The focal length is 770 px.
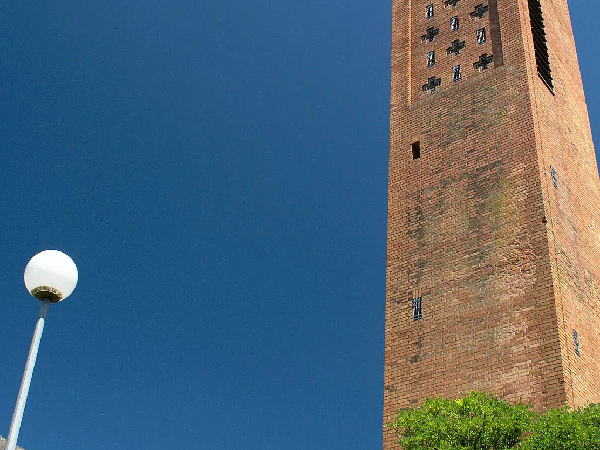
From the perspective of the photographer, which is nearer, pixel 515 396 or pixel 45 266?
pixel 45 266

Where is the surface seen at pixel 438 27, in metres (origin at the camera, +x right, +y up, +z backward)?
(5.60, 8.00, -31.02)

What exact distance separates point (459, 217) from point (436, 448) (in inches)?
452

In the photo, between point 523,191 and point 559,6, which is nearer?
point 523,191

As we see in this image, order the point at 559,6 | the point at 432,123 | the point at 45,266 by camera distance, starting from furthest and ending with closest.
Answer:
the point at 559,6, the point at 432,123, the point at 45,266

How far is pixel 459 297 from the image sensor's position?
22724 millimetres

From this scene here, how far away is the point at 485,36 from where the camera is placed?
2891 centimetres

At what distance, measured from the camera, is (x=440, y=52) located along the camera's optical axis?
29.9 m

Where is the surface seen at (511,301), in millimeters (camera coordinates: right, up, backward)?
(5947, -2156, -21583)

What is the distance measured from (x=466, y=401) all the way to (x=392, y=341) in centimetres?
873

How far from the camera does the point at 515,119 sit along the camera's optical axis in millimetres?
25314

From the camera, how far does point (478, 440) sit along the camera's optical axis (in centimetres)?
1394

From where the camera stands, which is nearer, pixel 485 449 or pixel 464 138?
pixel 485 449

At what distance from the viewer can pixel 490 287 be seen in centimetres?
2222

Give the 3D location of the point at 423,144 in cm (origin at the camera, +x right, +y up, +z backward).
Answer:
(440, 284, -2722)

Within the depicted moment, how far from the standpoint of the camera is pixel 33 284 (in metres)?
7.47

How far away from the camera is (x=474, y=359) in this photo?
21340 millimetres

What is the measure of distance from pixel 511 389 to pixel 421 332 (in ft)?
11.6

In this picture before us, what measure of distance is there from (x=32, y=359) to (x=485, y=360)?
15730 millimetres

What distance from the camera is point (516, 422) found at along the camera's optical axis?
14062 mm

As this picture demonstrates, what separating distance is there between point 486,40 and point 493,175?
6868 millimetres

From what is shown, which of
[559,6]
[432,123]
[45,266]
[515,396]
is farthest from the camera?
[559,6]

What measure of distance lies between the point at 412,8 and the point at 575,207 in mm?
12014
